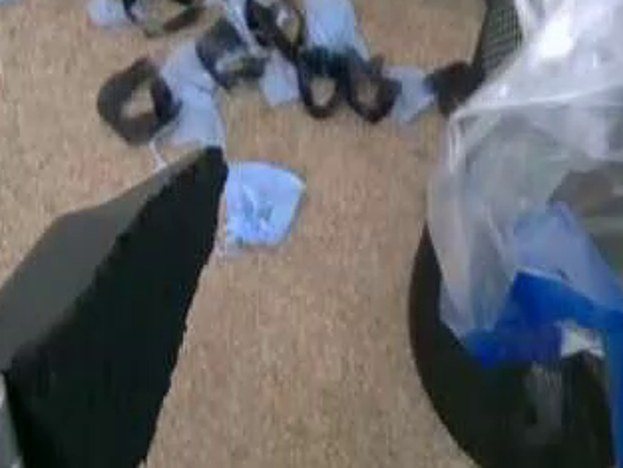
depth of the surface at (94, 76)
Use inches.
From the viewpoint of this photo, the surface at (94, 76) is 20.8 in away.
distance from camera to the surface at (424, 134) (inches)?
Along the camera's viewing axis, the surface at (424, 134) is 21.7 in out.
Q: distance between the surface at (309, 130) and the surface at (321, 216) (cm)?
The segment joining the surface at (309, 130) and the surface at (321, 216) has a length of 6.1 cm.
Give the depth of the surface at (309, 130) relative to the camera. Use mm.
The surface at (309, 130) lies at roughly 534 mm from the camera.
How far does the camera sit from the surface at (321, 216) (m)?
In this image, the depth of the surface at (321, 216) is roughly 0.505 m.
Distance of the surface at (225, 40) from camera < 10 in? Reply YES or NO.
NO
